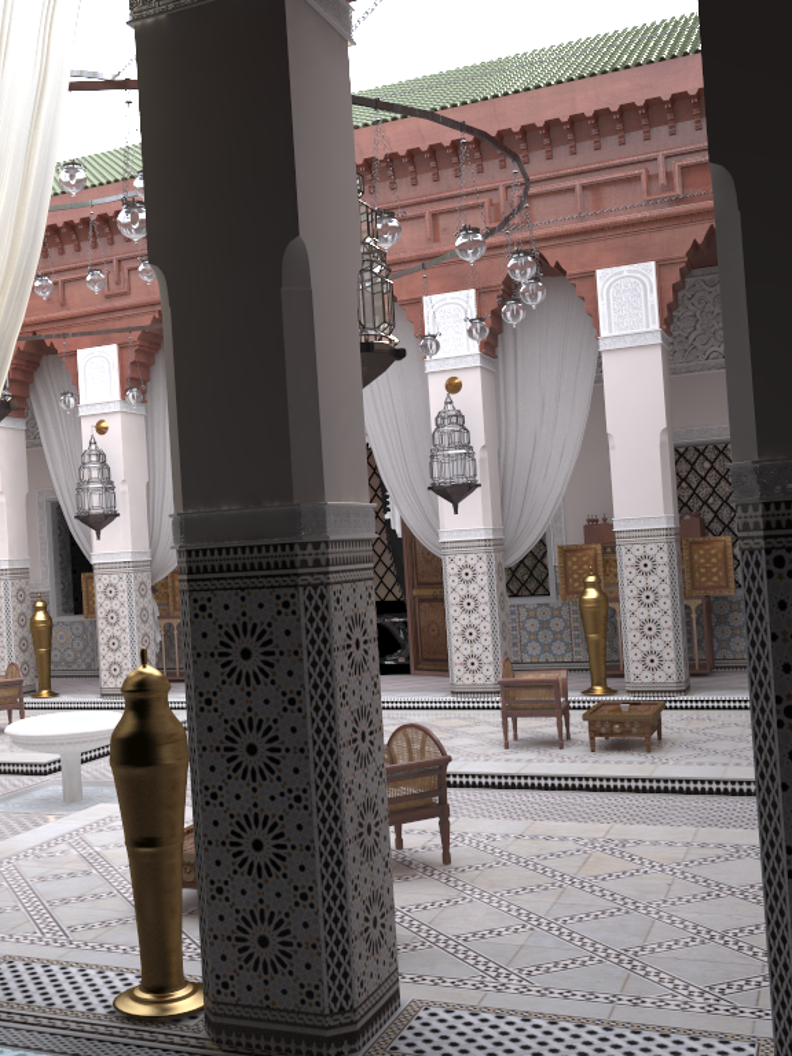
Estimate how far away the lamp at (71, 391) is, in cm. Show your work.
Endpoints: (69, 332), (68, 410)
True size ≈ 35.8 cm
Apparent size = √((69 − 68)² + (410 − 332)²) = 78 px
Focal length ≈ 1220 px
Depth = focal length × true size ÷ apparent size = 1220 × 35.8 ÷ 78 = 559.9 cm
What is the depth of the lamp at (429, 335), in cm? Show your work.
Endpoints: (421, 264), (437, 353)
True size ≈ 34.5 cm
Apparent size = √((437 − 421)² + (353 − 264)²) = 90 px
Depth = focal length × true size ÷ apparent size = 1220 × 34.5 ÷ 90 = 467.7 cm
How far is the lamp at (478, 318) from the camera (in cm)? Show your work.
Endpoints: (470, 264), (485, 339)
True size ≈ 27.3 cm
Apparent size = √((485 − 470)² + (339 − 264)²) = 76 px
Depth = focal length × true size ÷ apparent size = 1220 × 27.3 ÷ 76 = 438.2 cm
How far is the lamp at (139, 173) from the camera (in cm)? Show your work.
Endpoints: (130, 101), (135, 187)
True size ≈ 25.5 cm
Apparent size = √((135 − 130)² + (187 − 101)²) = 86 px
Depth = focal length × true size ÷ apparent size = 1220 × 25.5 ÷ 86 = 361.7 cm
